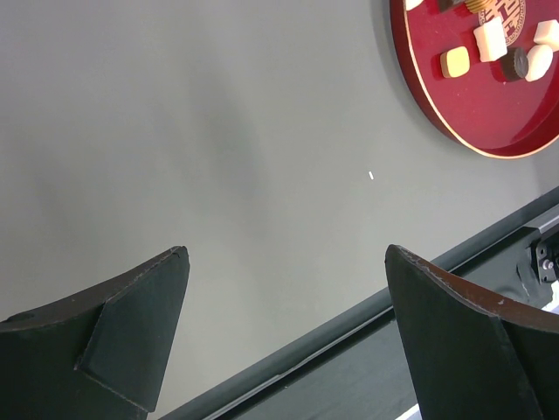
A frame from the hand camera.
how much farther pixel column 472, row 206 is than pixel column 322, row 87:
9.7 cm
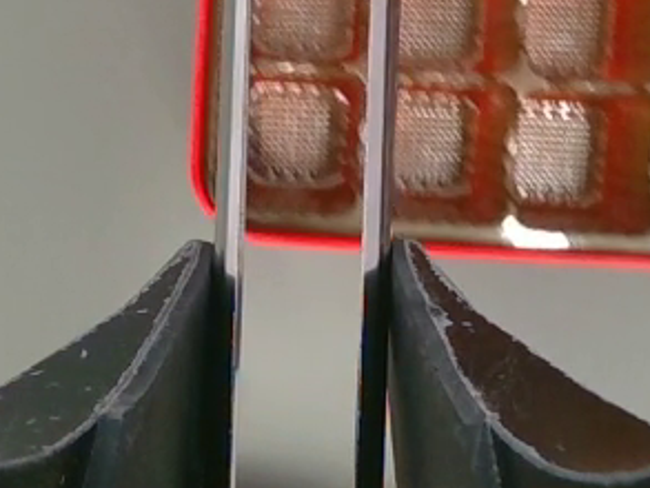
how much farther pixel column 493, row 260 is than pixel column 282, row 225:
5.9 cm
